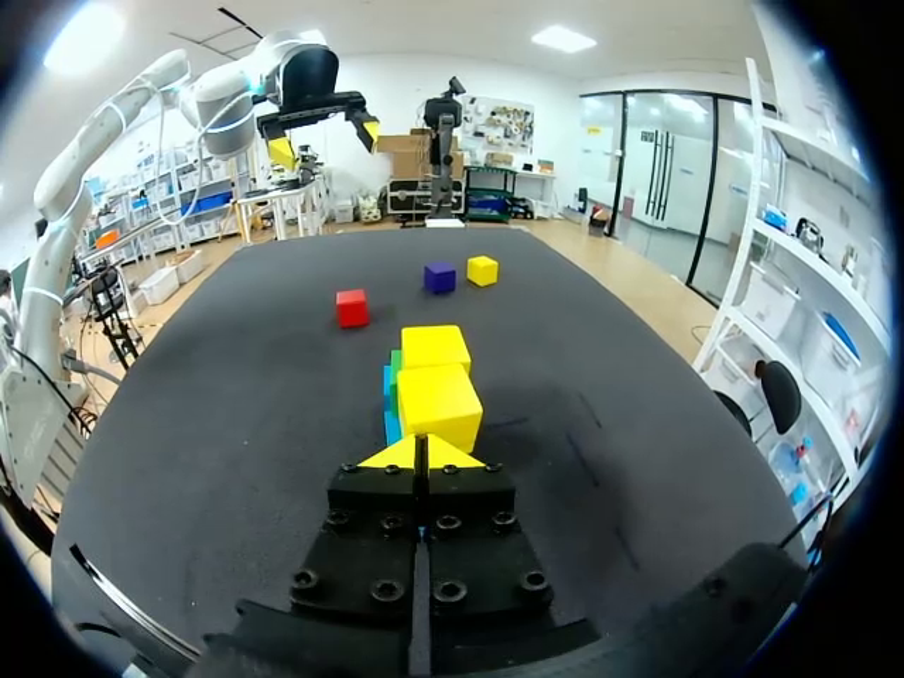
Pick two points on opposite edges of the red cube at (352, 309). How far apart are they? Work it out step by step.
Physical span: about 3.8 cm
Edge pixels: (350, 291), (354, 326)
Span in pixels = sqrt((354 - 350)^2 + (326 - 291)^2) = 35 px
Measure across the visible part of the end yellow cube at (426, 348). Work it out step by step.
Physical span: about 3.1 cm
Edge pixels: (401, 348), (466, 348)
Span in pixels = 466 - 401 = 65 px
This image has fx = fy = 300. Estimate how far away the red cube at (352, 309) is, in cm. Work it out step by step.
Distance from the camera = focal length * physical span / span in pixels = 300 * 3.8 / 35 = 32.6 cm
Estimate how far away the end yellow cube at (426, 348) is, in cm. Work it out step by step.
Distance from the camera = focal length * physical span / span in pixels = 300 * 3.1 / 65 = 14.3 cm
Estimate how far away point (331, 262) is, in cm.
47.1
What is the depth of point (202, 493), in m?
0.137
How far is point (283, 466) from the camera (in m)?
0.170
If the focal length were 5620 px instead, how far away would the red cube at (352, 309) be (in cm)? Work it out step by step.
Distance from the camera = focal length * physical span / span in pixels = 5620 * 3.8 / 35 = 610.2 cm
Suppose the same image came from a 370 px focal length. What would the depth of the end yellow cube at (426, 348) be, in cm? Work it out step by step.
Distance from the camera = focal length * physical span / span in pixels = 370 * 3.1 / 65 = 17.6 cm
